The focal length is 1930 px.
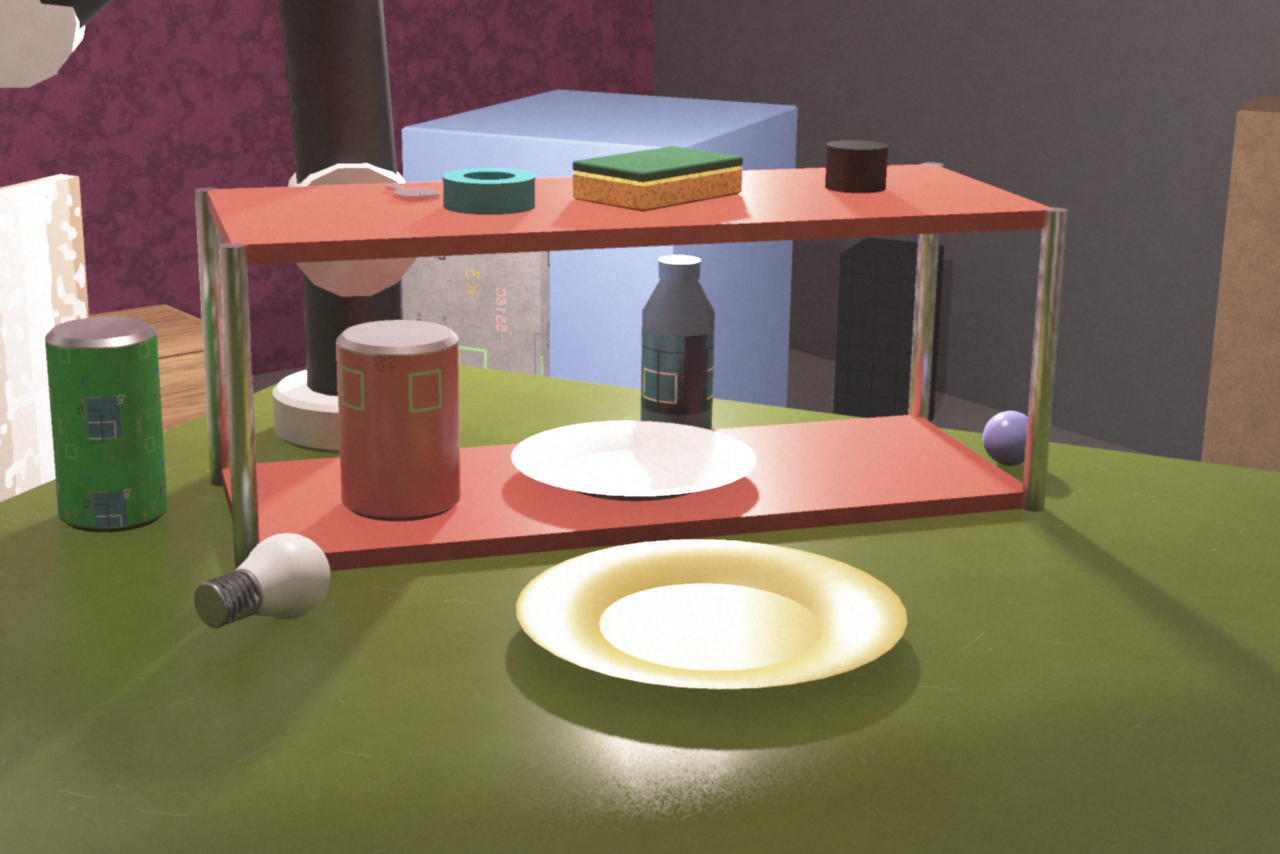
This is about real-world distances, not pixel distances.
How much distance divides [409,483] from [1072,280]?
3.591 metres

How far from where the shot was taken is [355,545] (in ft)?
3.727

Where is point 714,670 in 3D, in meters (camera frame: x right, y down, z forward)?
(0.038, 0.124, 0.988)

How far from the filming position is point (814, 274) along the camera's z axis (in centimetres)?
522.7

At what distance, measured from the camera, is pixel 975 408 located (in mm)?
4806

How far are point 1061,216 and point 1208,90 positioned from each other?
3187 millimetres

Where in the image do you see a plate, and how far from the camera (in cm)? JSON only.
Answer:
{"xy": [633, 459], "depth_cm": 128.9}

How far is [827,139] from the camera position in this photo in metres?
5.100

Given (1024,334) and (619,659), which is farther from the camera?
(1024,334)

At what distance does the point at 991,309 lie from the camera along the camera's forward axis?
475.7 centimetres

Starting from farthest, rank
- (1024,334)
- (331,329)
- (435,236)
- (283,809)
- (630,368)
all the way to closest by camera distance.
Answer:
(1024,334)
(630,368)
(331,329)
(435,236)
(283,809)

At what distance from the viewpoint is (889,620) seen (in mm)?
1033

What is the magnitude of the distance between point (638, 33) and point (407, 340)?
451.3 centimetres

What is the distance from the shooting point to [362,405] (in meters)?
1.156

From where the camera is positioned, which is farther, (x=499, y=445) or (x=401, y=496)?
(x=499, y=445)

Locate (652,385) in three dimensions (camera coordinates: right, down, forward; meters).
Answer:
(0.009, -0.030, 1.393)

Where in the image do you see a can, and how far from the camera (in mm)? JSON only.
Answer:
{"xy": [399, 419], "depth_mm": 1154}

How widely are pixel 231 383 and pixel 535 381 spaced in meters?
0.478

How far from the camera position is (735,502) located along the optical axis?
1220mm
